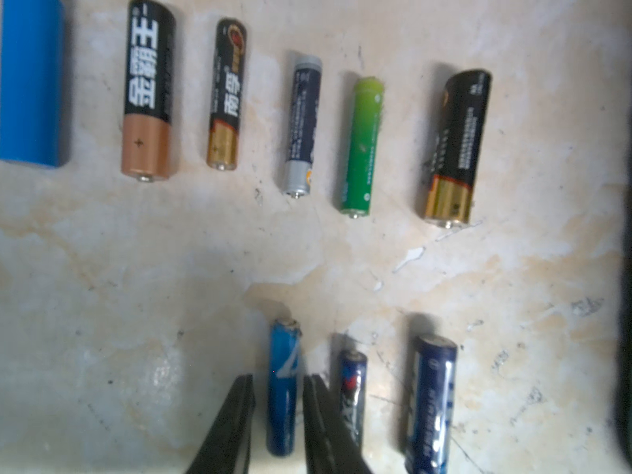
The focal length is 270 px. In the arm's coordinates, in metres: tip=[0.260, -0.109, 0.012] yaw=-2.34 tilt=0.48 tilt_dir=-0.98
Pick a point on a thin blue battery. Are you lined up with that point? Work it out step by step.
Thin blue battery: at (32, 18)
Where the gripper would land: (286, 387)
Gap right in the picture ≈ -0.073 m
Gap up in the picture ≈ 0.109 m
Picture right, in the arm's axes = (cos(yaw), sin(yaw)) = (cos(-2.34), sin(-2.34)) = (-0.696, -0.718)
Picture up, in the arm's axes = (-sin(yaw), cos(yaw)) = (0.718, -0.696)
Move = gap right · picture right + gap up · picture up = -0.073 · (-0.696, -0.718) + 0.109 · (0.718, -0.696) = (0.129, -0.023) m
Goal = tip + move = (0.260, -0.109) + (0.129, -0.023) = (0.389, -0.132) m
Length of the move = √(0.129² + (-0.023)²) = 0.131 m
Lined up (within 0.02 m)? 0.131 ≥ 0.02, so no
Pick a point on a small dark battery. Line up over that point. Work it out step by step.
Small dark battery: at (467, 87)
Where the gripper would land: (286, 387)
Gap right in the picture ≈ 0.060 m
Gap up in the picture ≈ 0.097 m
Picture right, in the arm's axes = (cos(yaw), sin(yaw)) = (cos(-2.34), sin(-2.34)) = (-0.696, -0.718)
Picture up, in the arm's axes = (-sin(yaw), cos(yaw)) = (0.718, -0.696)
Move = gap right · picture right + gap up · picture up = 0.060 · (-0.696, -0.718) + 0.097 · (0.718, -0.696) = (0.028, -0.111) m
Goal = tip + move = (0.260, -0.109) + (0.028, -0.111) = (0.288, -0.220) m
Length of the move = √(0.028² + (-0.111)²) = 0.114 m
Lined up before moving (within 0.02 m)? 0.114 ≥ 0.02, so no
